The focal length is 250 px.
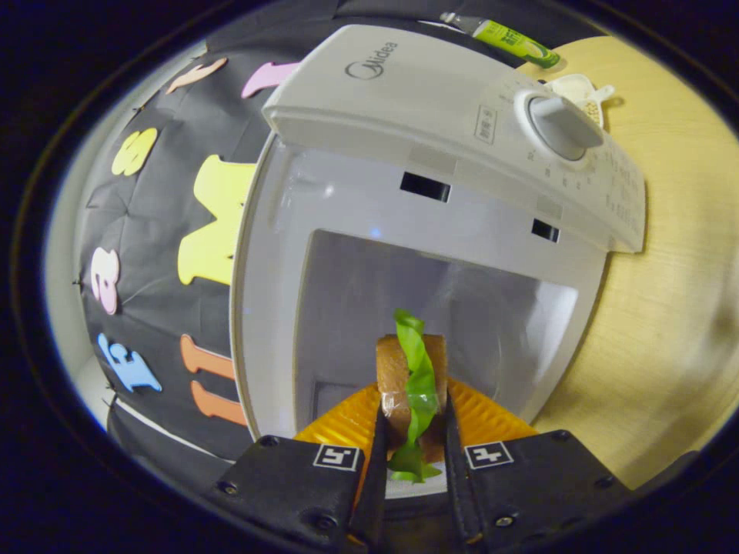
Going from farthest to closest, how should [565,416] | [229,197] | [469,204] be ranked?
1. [229,197]
2. [565,416]
3. [469,204]

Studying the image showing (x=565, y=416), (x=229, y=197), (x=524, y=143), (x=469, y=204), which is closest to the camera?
(x=524, y=143)

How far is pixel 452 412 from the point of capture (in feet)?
0.29

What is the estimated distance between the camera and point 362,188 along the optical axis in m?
0.10

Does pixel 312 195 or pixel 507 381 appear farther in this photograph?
pixel 507 381

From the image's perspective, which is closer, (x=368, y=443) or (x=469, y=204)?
(x=368, y=443)

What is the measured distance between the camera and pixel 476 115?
0.07 m

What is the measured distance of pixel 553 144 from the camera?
6.8 centimetres

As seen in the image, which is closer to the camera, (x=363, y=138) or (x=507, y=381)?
(x=363, y=138)

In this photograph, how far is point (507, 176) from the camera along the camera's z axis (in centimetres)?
8.1

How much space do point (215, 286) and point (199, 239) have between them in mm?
141

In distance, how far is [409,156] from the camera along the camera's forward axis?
86mm

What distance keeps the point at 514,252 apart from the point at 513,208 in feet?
0.09

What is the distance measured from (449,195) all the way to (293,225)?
69 mm

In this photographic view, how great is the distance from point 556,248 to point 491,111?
10.1 centimetres

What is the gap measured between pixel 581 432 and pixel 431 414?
6.65 inches

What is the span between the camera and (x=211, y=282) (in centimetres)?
51.4

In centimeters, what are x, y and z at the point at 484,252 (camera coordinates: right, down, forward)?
(5.6, -1.4, 11.1)

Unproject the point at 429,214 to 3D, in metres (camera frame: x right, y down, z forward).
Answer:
(0.026, -0.031, 0.103)

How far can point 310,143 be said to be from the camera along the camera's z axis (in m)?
0.09

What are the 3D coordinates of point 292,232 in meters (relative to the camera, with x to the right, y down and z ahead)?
(-0.032, -0.020, 0.096)

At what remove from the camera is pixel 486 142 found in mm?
69

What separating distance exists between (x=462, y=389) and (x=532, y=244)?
3.90 inches
